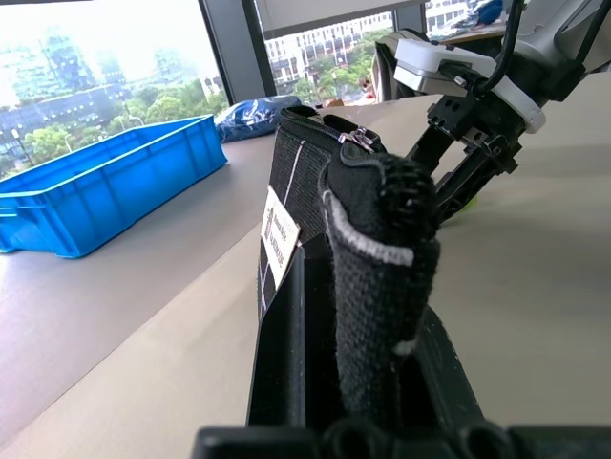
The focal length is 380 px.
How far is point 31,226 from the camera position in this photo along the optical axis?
1.434ft

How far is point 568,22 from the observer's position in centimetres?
20.3

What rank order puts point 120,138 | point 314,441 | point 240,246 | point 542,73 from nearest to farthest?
point 314,441
point 542,73
point 240,246
point 120,138

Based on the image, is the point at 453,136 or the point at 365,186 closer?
the point at 365,186

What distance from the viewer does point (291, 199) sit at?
126 mm

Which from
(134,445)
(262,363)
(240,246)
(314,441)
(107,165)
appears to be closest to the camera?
(314,441)

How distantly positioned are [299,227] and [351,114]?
0.684 metres

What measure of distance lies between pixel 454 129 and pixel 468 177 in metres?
0.031

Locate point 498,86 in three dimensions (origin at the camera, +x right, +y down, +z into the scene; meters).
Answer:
(0.105, -0.077, 0.205)

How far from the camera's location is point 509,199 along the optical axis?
0.914 ft

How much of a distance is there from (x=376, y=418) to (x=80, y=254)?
44.5cm

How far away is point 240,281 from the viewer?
27.0cm

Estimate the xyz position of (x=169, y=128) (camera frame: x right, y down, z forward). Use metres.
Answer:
(-0.240, -0.177, 0.670)

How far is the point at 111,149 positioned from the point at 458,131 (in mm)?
626

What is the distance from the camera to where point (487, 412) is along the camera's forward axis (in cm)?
14.1

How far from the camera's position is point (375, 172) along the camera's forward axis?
0.198ft

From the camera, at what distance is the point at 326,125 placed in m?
0.119

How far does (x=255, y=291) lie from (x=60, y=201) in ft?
0.936

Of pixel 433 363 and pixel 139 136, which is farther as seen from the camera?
pixel 139 136

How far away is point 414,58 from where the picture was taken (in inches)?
8.40

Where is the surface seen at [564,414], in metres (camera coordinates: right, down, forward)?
(0.093, 0.067, 0.135)

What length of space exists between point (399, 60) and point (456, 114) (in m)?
0.047
